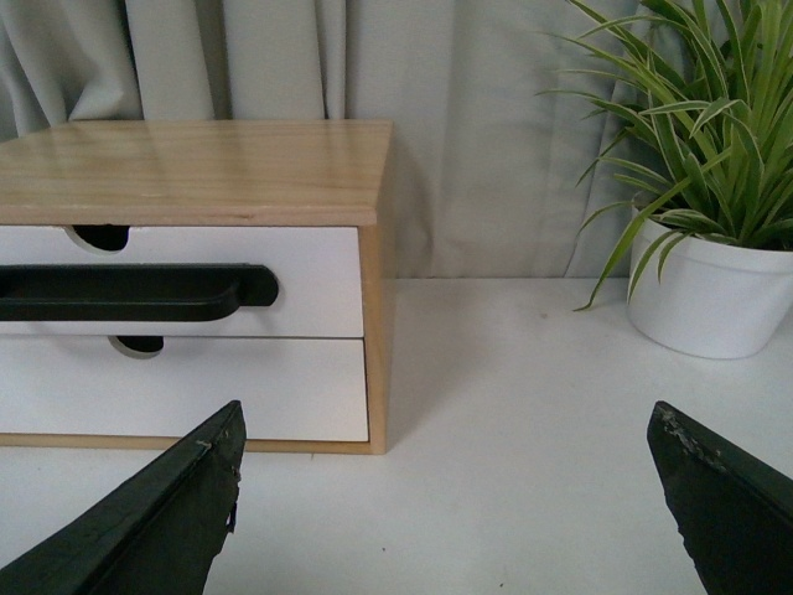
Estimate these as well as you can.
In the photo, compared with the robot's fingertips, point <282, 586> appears lower.
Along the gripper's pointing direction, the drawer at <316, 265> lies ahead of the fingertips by 19 cm.
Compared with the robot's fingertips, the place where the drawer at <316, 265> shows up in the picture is higher.
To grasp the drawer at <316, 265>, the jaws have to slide left.
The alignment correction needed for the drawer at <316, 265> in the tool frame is 6 cm to the left and 6 cm down.
